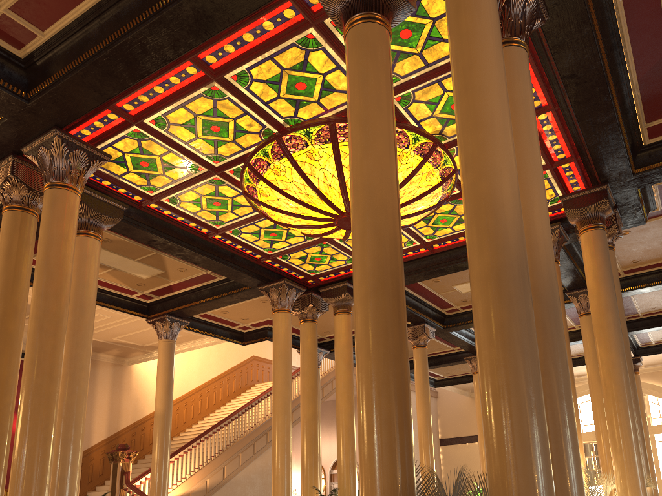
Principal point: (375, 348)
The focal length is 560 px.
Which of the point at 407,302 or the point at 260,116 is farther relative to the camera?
the point at 407,302

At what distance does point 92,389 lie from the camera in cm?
1589

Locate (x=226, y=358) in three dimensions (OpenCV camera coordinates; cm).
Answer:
(-547, 37, 2069)

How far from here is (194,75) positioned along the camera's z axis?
5731 millimetres

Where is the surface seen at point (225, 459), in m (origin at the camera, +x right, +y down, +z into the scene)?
(-3.86, 2.91, 14.67)

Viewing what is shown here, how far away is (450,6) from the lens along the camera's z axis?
3799 mm

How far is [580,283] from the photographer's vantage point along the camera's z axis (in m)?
11.5

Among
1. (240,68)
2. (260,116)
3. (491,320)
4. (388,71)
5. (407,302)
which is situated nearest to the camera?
(491,320)

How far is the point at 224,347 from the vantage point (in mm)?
20707

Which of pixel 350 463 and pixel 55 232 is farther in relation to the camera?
pixel 350 463

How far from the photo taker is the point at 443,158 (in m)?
7.18

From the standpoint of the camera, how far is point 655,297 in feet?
44.7

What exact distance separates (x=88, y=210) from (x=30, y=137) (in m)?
1.18

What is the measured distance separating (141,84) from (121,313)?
8.23 metres

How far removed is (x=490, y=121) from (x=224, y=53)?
3.34 m

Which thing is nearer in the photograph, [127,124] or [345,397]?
[127,124]

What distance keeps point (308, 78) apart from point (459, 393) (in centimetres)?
2055

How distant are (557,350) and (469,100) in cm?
174

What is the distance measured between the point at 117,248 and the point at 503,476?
28.2ft

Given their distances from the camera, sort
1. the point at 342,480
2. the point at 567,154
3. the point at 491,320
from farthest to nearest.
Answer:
the point at 342,480, the point at 567,154, the point at 491,320

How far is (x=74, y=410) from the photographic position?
6.64m

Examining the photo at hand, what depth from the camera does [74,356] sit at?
6.77 m

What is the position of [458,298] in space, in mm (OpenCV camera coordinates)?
(1882, -1148, 12891)
